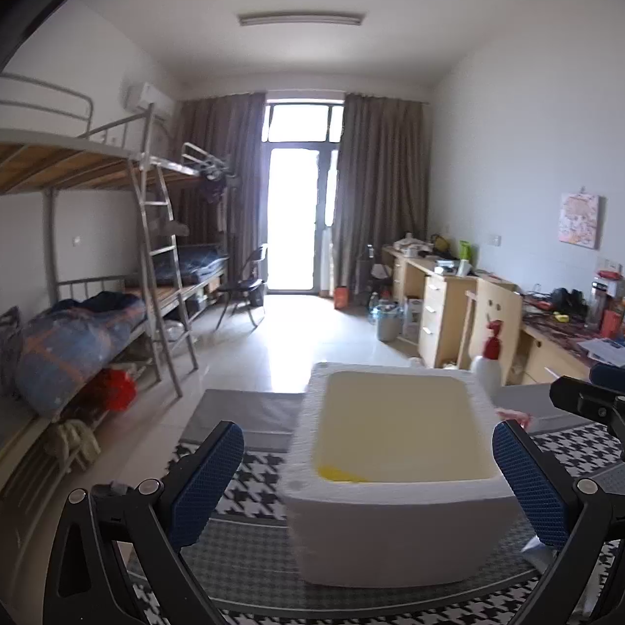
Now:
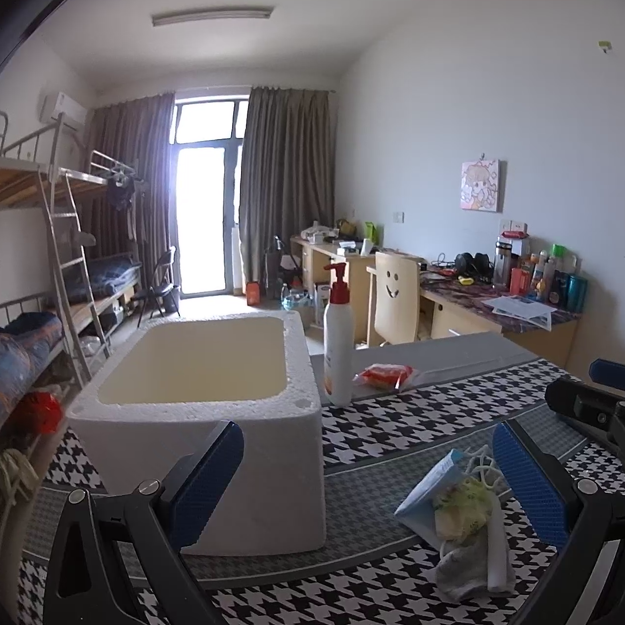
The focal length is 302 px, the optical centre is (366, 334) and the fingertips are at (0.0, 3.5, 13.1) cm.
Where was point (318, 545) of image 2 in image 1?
[462, 578]
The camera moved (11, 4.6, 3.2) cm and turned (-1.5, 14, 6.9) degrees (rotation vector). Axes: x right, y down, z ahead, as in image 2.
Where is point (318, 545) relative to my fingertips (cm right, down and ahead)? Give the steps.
Match in image 1: (462, 578)
Lens distortion: too large to triangulate
Depth by eye ≈ 21.0 cm
Right of the camera ≈ -4.2 cm
Down from the camera ≈ 18.1 cm
Offset = (right, down, depth) - fingertips = (-4.2, 18.1, 21.0) - (0.0, 3.5, 13.1) = (-4.2, 14.6, 7.9) cm
Between the fingers? no
